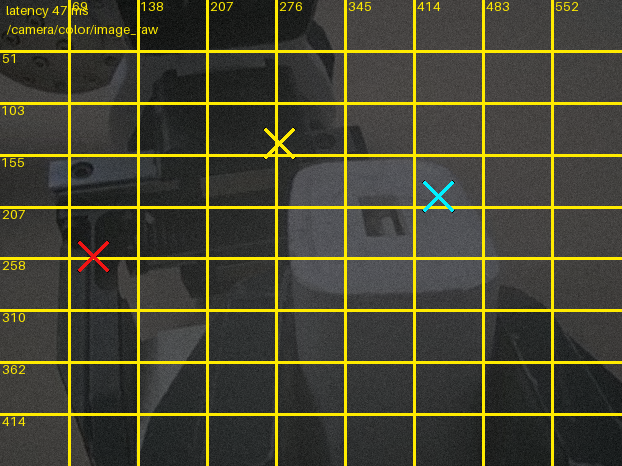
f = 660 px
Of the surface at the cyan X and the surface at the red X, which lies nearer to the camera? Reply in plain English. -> The surface at the cyan X is closer.
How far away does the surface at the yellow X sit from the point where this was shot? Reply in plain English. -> Depth: 150 mm.
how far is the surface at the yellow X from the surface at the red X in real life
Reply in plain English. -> Roughly 47 mm in a straight line.
